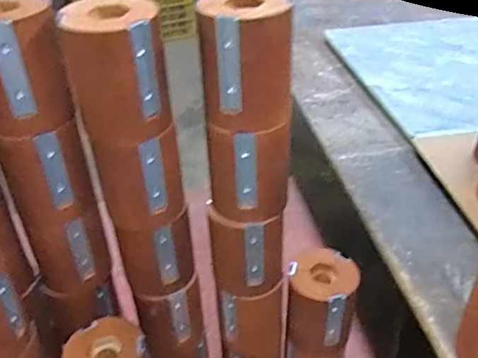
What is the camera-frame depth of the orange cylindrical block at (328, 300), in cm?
61.4
